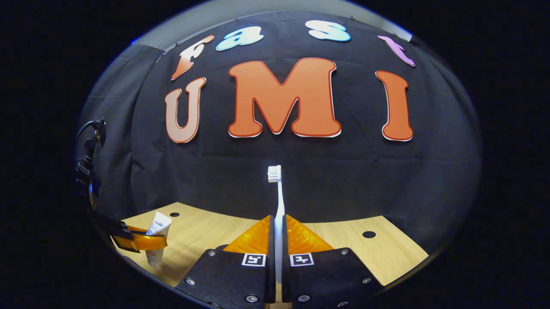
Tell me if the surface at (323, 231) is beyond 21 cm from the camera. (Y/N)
Y.
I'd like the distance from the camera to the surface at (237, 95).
I'd estimate 42.8 cm.
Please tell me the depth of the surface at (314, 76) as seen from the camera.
Maybe 37.3 cm.
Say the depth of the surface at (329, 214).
The surface at (329, 214) sits about 50.0 cm away.
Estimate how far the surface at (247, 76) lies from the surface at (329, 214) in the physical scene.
The distance is about 69.0 cm.
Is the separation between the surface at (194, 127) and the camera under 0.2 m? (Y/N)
N.
